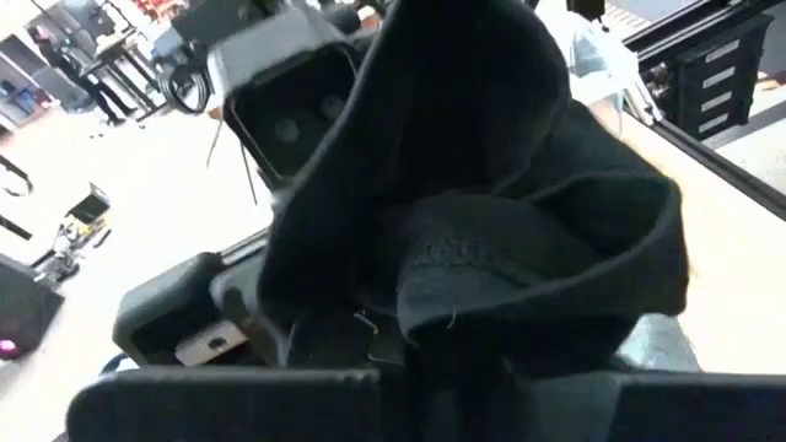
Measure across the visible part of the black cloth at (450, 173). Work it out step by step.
Physical size ≈ 8.0 cm
Edge pixels: (324, 139), (682, 236)
Size in the image = sqrt((682 - 324)^2 + (236 - 139)^2) = 371 px
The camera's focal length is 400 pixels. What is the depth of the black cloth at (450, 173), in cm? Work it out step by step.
Distance from the camera = focal length * physical size / size in the image = 400 * 8.0 / 371 = 8.6 cm
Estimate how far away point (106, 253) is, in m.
3.244
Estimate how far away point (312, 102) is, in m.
0.137
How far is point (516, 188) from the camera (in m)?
0.099
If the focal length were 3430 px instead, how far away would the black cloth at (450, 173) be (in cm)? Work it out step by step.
Distance from the camera = focal length * physical size / size in the image = 3430 * 8.0 / 371 = 74.0 cm
